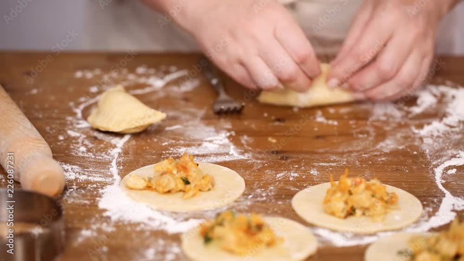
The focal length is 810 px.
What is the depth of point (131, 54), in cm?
100.5
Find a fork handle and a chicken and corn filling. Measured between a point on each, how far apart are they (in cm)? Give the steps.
Fork handle: pixel (214, 78), depth ≈ 89.3 cm
Chicken and corn filling: pixel (175, 178), depth ≈ 66.6 cm
Offset across the image ≈ 10.1 cm
Depth offset = 89.3 - 66.6 = 22.7 cm
Total distance = √(offset across the image² + depth offset²) = √(10.1² + 22.7²) = 24.8 cm
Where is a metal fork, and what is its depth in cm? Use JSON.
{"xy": [219, 88], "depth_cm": 86.6}
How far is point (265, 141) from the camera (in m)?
0.764
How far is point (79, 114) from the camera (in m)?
0.820
